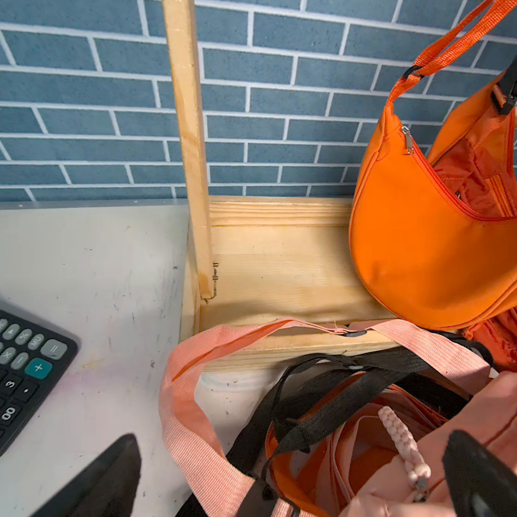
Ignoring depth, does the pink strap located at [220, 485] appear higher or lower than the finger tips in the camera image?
lower
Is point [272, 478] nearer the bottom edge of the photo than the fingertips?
yes
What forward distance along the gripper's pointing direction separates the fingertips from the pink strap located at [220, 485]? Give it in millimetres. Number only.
66
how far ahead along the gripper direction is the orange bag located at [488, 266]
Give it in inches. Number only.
8.6
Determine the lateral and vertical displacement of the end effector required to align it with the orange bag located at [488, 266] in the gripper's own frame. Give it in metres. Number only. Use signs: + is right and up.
(0.201, -0.061)
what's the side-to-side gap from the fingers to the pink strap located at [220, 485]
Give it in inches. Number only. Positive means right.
-2.0
